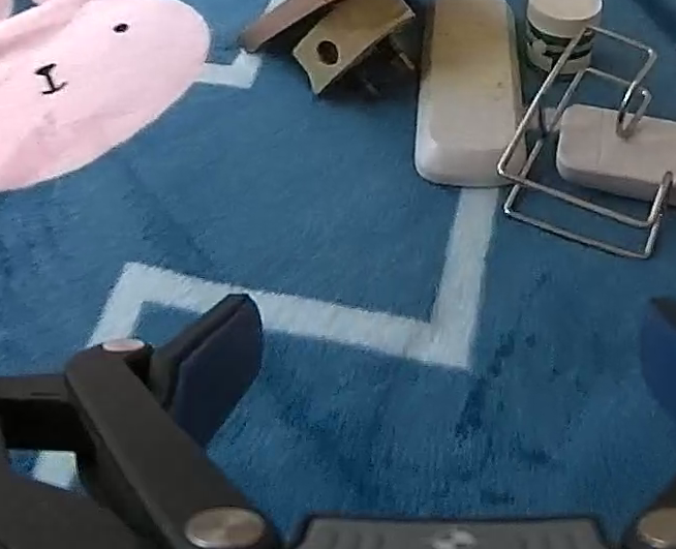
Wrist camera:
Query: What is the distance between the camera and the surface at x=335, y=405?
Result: 22.4 cm
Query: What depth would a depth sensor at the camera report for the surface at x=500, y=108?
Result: 27.9 cm
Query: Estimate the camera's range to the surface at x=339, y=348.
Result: 23.5 cm
